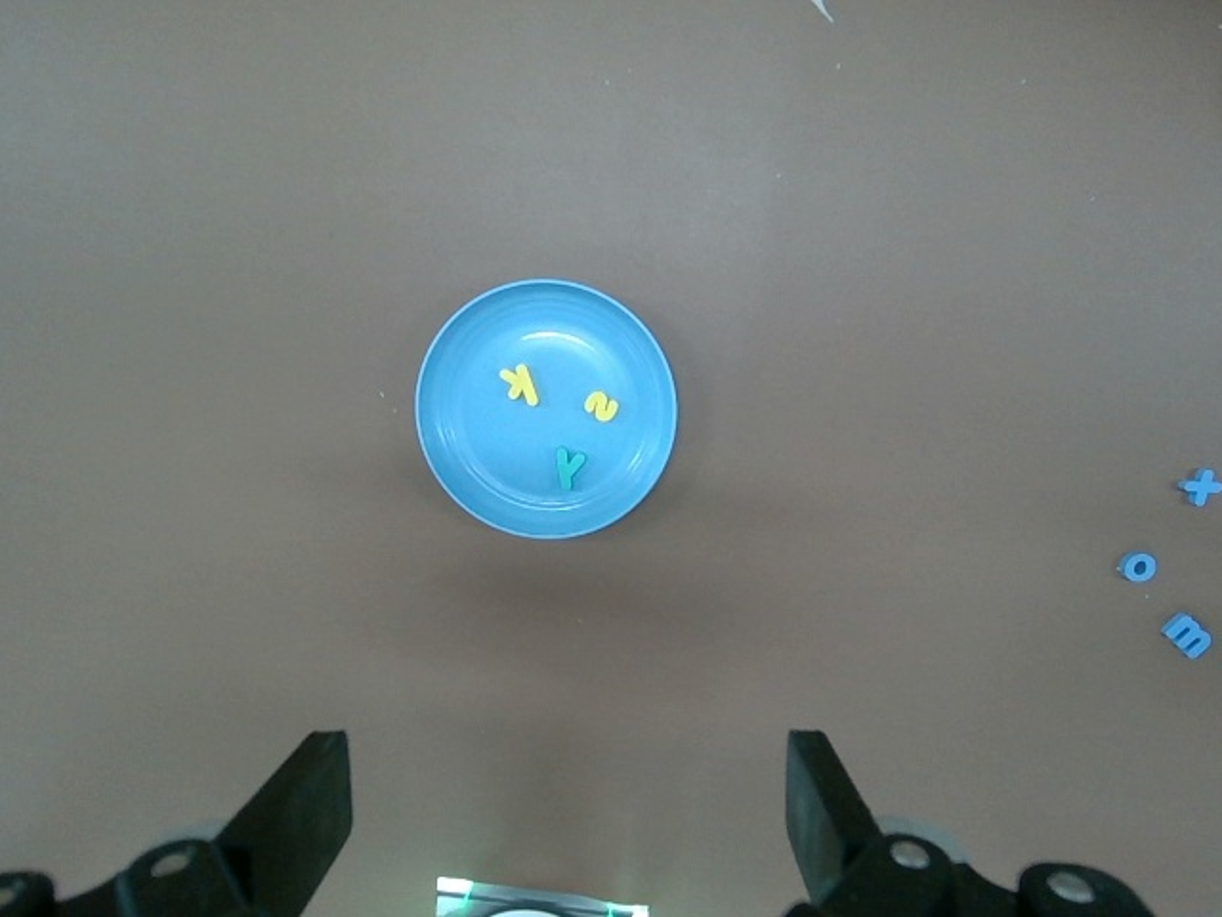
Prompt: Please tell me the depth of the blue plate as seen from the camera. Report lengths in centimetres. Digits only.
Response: 57.8

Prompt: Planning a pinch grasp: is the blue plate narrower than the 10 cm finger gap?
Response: no

